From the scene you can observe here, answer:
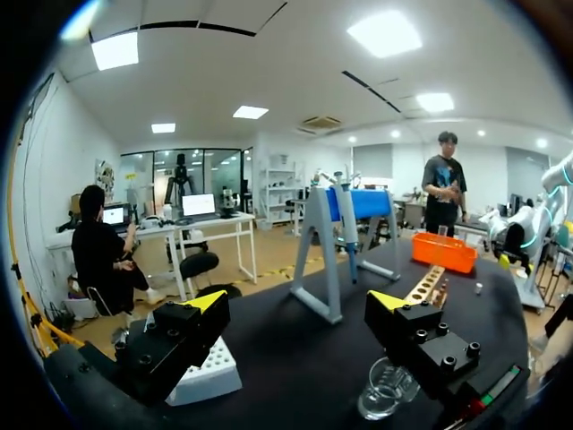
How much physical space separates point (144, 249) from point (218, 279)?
2.259m

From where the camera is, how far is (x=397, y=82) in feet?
6.096

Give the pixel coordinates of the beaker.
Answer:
(384,395)

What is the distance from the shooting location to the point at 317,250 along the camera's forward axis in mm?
3083

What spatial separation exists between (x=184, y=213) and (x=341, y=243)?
232.2 cm

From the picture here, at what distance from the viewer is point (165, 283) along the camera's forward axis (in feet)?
5.884

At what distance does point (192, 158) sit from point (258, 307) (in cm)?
578.2

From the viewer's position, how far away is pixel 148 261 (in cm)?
237.3

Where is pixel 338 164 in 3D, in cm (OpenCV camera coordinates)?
(147.6, -205.4, 618.9)

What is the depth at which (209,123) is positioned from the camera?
3.682 meters

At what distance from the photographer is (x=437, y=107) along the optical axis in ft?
7.019

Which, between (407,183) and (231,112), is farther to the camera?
(407,183)

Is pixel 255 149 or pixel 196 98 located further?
pixel 255 149

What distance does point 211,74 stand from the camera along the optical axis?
1.777 metres

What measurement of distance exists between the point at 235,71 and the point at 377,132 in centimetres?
375.3

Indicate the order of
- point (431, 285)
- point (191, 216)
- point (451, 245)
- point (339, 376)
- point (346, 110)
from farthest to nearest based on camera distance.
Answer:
point (346, 110), point (191, 216), point (451, 245), point (431, 285), point (339, 376)

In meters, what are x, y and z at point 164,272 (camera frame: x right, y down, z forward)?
(-1.792, 0.660, 2.085)

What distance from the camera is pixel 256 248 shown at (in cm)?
316.2
